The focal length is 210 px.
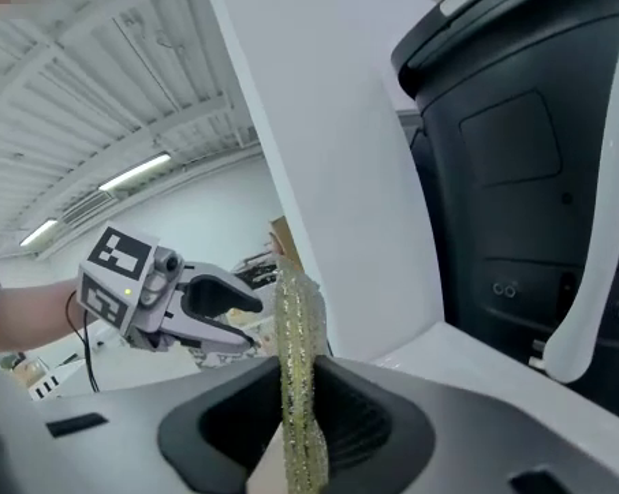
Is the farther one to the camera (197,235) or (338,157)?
(197,235)

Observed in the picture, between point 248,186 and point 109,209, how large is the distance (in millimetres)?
2780

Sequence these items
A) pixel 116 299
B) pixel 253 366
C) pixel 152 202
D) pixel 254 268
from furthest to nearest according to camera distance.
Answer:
1. pixel 152 202
2. pixel 254 268
3. pixel 116 299
4. pixel 253 366

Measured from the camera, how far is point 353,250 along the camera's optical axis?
0.346 m

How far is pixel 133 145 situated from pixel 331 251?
3116 millimetres

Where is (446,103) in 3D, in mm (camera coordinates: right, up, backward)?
(253, 267, -304)

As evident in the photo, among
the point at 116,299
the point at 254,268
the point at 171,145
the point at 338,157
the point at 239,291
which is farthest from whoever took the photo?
the point at 171,145

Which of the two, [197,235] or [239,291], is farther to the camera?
[197,235]

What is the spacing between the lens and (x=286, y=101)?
0.302 meters

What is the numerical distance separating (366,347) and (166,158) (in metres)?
3.236

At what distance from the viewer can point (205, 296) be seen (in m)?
0.253

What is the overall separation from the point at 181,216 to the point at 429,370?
408.5cm

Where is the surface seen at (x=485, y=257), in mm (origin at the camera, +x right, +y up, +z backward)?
(339, -16, -334)

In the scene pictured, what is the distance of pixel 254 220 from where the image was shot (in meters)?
3.626

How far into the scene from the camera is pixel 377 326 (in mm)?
369

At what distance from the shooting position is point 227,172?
3.482 meters

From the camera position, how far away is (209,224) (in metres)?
3.484

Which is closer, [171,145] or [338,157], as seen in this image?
[338,157]

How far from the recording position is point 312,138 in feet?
1.039

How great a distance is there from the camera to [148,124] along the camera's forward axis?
6.373 feet

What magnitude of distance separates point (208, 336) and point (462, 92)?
516 mm

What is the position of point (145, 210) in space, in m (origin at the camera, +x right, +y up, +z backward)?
(-3.095, 0.725, -3.266)

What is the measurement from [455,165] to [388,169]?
140 mm
